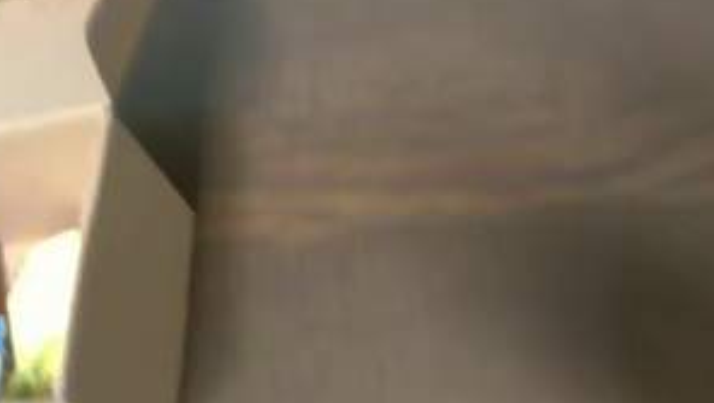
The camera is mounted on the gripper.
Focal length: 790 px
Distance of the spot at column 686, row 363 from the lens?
Around 334mm
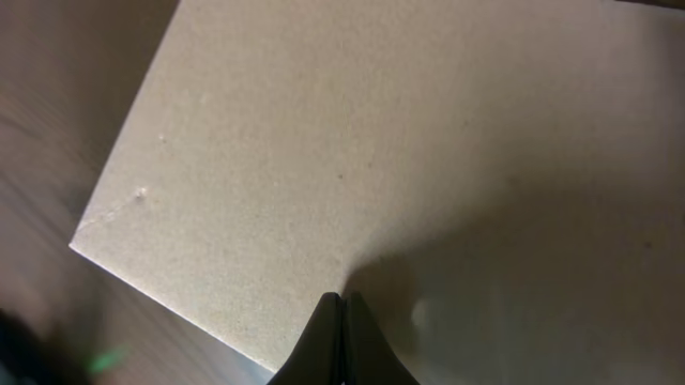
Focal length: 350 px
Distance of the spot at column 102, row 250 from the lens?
Around 107mm
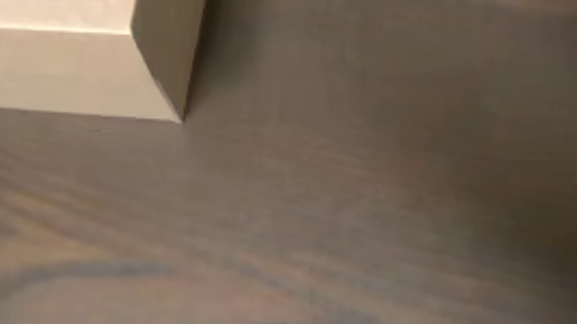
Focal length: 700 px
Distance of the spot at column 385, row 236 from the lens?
Around 346mm
